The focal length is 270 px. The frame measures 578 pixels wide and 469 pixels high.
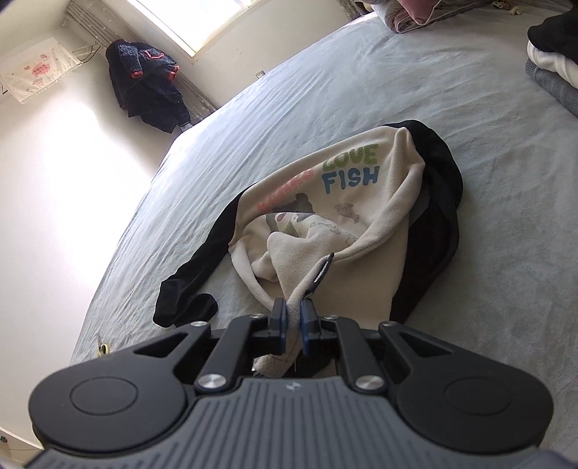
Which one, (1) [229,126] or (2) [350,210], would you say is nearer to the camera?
(2) [350,210]

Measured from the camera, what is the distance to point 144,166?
6.684ft

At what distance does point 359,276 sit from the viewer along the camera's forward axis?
0.620 ft

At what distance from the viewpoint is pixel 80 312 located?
1.289 m

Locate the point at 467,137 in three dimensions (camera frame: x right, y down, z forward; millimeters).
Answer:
(212, -122, 256)

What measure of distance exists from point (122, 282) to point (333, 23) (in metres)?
2.307

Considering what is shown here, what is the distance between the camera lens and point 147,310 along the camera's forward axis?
20.80 inches

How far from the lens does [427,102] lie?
0.335m

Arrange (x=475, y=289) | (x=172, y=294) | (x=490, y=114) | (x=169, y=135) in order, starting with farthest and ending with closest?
(x=169, y=135) > (x=172, y=294) > (x=490, y=114) > (x=475, y=289)

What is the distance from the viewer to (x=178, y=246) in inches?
23.69

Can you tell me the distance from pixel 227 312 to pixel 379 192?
0.251 metres

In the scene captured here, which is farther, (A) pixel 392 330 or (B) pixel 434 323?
(B) pixel 434 323

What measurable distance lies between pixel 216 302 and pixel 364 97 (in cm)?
45.5

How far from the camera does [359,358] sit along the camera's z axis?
6.7cm

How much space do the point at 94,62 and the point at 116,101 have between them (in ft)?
1.844

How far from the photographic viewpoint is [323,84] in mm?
643

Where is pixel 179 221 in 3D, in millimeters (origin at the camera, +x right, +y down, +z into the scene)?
(-305, -50, 691)
